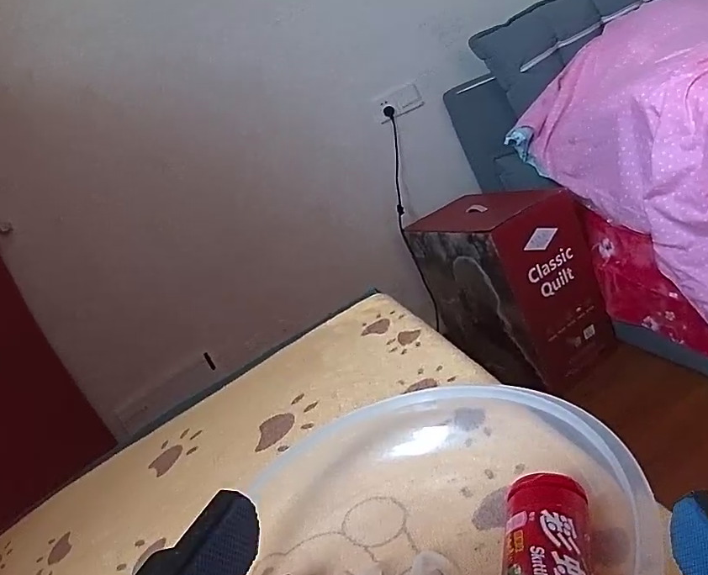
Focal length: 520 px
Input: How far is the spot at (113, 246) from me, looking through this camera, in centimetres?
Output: 152.9 centimetres
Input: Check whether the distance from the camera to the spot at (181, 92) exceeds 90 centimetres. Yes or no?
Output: yes
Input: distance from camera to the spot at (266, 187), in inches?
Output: 63.4 inches
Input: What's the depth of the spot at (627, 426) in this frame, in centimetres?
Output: 107.2 centimetres
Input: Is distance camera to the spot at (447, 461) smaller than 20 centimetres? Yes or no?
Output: no
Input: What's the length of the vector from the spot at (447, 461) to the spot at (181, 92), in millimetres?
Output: 1557 millimetres
